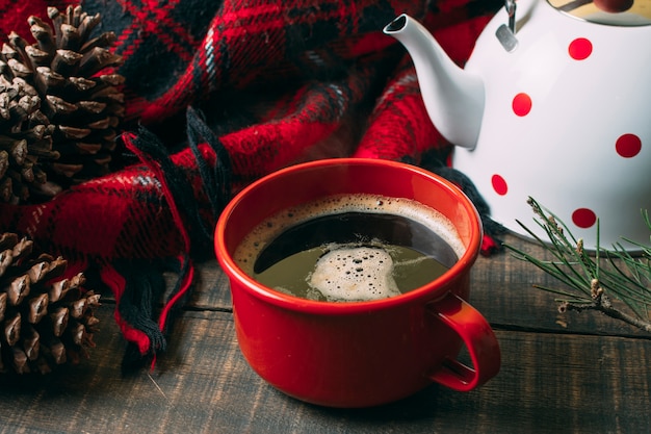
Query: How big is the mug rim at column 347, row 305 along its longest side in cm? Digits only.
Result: 8.8
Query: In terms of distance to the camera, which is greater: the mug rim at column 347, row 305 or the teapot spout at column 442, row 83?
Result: teapot spout
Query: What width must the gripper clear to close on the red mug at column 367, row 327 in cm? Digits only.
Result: 9.0
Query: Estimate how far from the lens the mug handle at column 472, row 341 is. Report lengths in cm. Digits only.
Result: 39.0
